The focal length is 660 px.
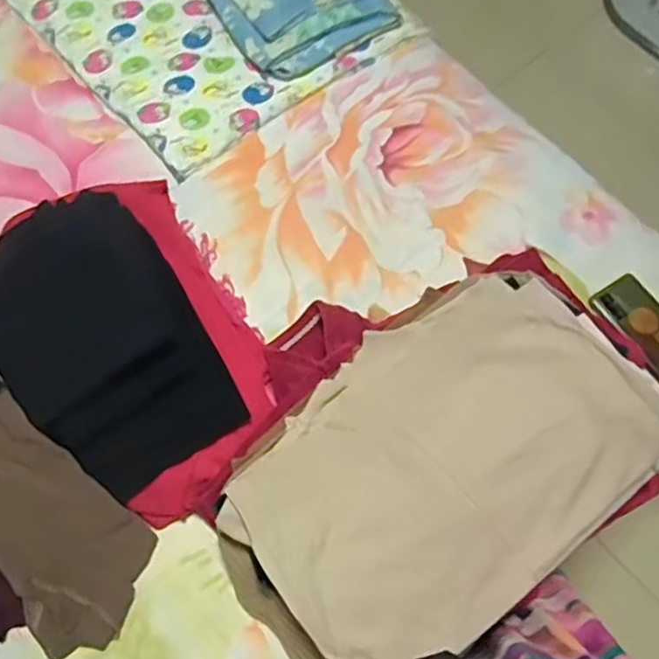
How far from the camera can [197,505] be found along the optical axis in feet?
2.348

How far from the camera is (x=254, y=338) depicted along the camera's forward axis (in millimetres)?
799

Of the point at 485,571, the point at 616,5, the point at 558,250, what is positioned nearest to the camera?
the point at 485,571

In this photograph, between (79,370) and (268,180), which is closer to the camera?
(79,370)

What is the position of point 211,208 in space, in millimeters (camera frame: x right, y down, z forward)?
(-162, -161, 906)

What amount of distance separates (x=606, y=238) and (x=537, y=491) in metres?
0.422

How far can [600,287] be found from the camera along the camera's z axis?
0.907 metres

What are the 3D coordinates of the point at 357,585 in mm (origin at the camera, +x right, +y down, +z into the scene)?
(28, 253, 630)

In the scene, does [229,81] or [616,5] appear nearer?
[229,81]

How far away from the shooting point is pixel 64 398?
70.8cm

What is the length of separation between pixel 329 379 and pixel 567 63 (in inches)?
57.78

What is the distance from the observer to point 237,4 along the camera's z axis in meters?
1.001

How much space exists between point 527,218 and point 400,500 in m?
0.463

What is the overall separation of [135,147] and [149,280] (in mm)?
279

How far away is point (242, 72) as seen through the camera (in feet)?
3.191

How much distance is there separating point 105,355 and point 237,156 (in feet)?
1.218

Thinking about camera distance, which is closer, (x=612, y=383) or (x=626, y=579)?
(x=612, y=383)

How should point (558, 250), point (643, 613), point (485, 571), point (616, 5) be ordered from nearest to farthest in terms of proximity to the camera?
point (485, 571) → point (558, 250) → point (643, 613) → point (616, 5)

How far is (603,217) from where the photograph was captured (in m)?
0.970

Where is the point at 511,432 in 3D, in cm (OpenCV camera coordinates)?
(18.9, 11.0, 70.2)

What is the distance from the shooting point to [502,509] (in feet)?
2.224

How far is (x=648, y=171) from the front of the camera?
1824 mm

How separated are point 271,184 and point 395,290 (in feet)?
0.753
